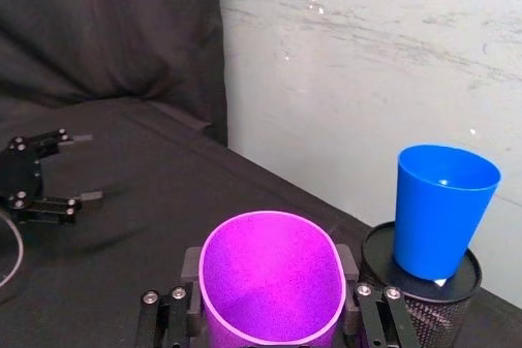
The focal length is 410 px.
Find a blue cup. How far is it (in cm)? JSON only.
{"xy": [430, 208], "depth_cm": 25.8}
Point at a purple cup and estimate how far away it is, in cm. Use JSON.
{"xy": [272, 277], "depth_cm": 16.9}
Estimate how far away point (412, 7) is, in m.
0.644
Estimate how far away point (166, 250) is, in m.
0.451
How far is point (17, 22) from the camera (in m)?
0.700
